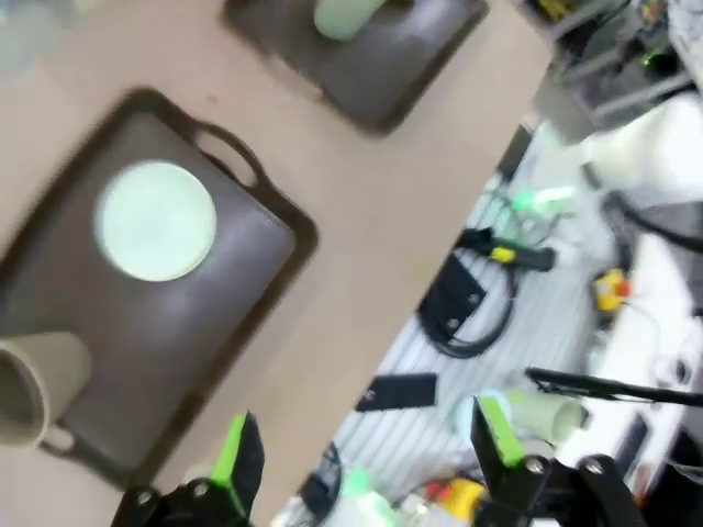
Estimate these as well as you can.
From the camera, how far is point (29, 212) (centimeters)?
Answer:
32.6 cm
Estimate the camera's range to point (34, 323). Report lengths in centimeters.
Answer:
34.0 cm
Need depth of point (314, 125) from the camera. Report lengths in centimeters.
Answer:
46.7 cm
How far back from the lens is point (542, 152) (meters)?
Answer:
0.773 m
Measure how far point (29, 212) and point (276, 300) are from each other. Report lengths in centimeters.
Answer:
29.7 cm
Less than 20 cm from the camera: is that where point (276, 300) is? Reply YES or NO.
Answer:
NO
